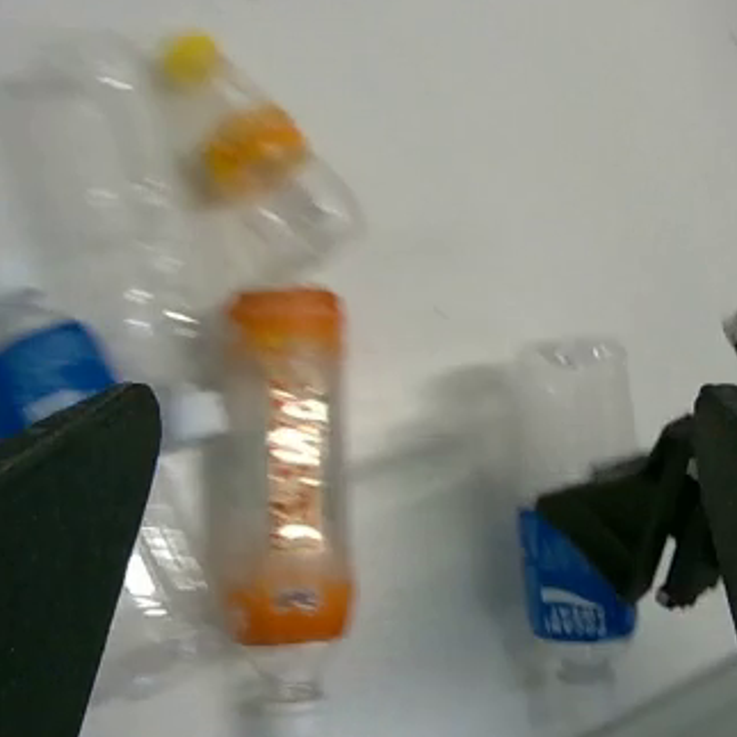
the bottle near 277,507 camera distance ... 0.43 m
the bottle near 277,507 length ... 0.23 m
